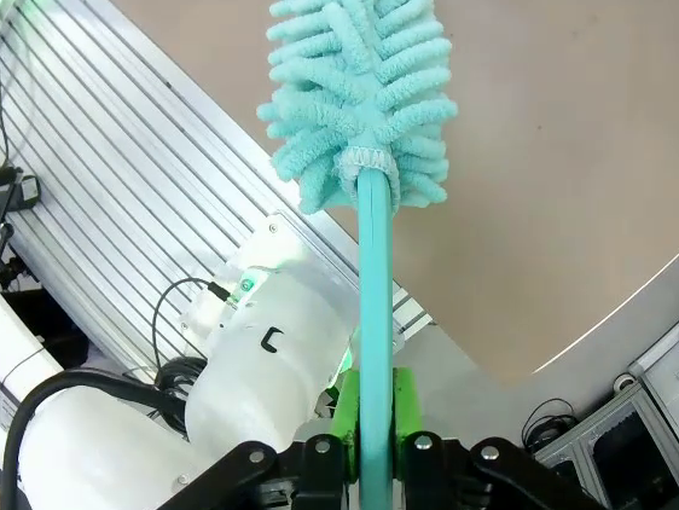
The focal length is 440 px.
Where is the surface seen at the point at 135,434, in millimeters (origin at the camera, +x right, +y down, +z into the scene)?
(-136, 118, 251)

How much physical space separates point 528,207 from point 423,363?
3.736ft

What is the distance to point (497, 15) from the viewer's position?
30.1 cm

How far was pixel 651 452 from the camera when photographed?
3.238 ft

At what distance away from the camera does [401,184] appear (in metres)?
0.15

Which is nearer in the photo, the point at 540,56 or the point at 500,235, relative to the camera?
the point at 540,56

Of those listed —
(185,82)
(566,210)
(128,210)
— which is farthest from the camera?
(128,210)

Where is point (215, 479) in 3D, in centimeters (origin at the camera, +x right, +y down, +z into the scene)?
(-3.0, 5.3, 9.1)

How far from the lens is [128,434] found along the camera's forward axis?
0.815 feet

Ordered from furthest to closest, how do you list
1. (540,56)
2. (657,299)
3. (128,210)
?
(657,299) > (128,210) > (540,56)

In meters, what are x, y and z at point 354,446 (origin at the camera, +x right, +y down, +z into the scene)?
(0.004, 0.052, 0.111)

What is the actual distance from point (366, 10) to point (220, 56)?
267 millimetres

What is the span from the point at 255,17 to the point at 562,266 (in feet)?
1.14

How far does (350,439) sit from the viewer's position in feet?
0.36

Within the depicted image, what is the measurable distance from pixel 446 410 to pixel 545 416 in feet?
1.24

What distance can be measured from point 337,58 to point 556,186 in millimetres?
277

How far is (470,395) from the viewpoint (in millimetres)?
1421

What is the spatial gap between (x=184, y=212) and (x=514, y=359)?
43.9 cm

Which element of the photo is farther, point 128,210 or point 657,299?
point 657,299

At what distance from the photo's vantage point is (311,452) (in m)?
0.10

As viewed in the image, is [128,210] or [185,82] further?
[128,210]

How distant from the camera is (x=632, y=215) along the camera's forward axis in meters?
0.33

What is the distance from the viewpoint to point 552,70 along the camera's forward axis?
307 mm
